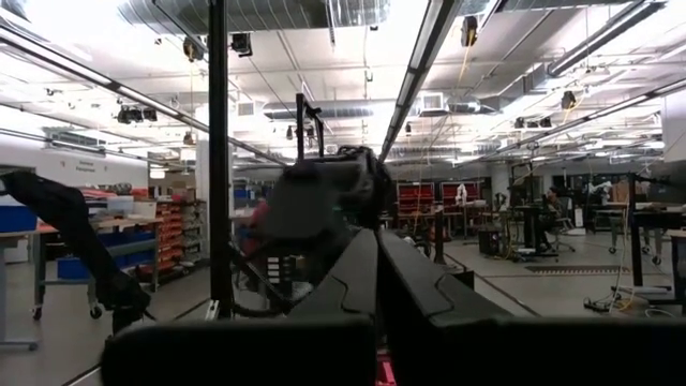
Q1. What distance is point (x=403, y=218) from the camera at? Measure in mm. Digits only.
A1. 5348

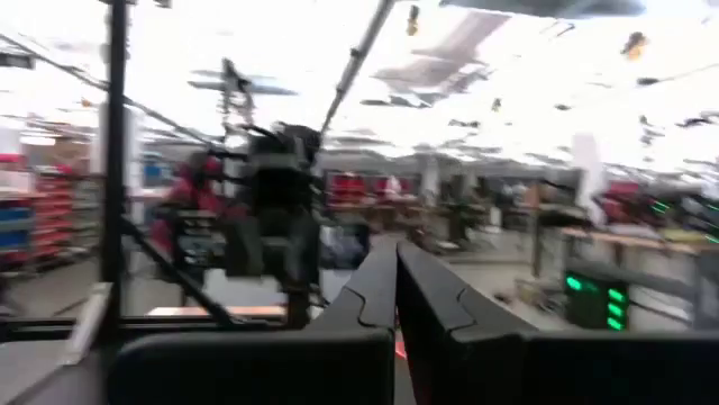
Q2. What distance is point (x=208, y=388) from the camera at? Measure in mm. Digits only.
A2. 35

